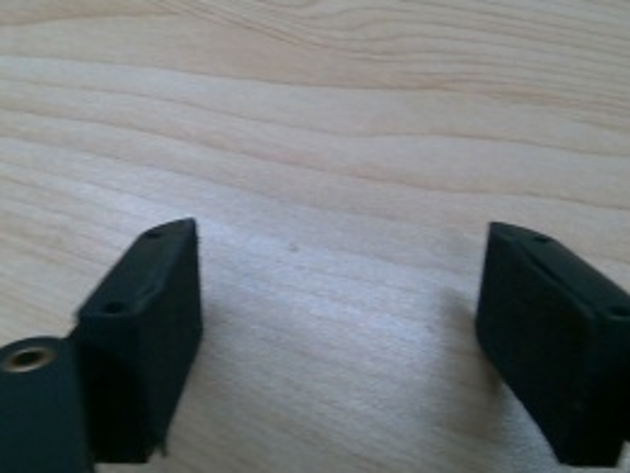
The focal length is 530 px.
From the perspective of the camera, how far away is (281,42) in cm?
14.8

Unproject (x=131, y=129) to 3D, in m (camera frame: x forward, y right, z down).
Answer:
(0.131, -0.046, -0.027)

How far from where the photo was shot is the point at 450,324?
10.7 cm

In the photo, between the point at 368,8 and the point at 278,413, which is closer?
the point at 278,413

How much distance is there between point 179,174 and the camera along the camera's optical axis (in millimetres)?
124

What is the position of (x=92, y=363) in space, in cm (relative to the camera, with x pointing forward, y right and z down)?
(6.5, -2.8, 1.6)

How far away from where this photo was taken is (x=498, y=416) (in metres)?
0.098

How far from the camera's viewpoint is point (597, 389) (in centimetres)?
6.7

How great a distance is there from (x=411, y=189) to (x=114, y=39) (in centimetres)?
9.4

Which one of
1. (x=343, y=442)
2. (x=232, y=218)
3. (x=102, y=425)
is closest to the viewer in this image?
(x=102, y=425)

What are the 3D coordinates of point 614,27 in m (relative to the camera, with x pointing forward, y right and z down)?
(0.156, 0.088, -0.061)

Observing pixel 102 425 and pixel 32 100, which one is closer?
pixel 102 425

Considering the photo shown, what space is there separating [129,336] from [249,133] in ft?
0.255

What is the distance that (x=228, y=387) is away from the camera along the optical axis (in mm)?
99

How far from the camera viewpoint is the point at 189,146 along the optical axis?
5.05 inches

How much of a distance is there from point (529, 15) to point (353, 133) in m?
0.072

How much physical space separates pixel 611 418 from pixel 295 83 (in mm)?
106

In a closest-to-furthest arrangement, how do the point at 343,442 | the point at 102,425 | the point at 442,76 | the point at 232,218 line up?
the point at 102,425 < the point at 343,442 < the point at 232,218 < the point at 442,76

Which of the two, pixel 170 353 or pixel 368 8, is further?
pixel 368 8

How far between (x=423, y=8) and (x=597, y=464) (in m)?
0.132

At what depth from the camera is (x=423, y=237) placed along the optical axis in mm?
118

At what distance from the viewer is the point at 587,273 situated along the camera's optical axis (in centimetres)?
7.4

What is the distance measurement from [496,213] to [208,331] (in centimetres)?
6.9
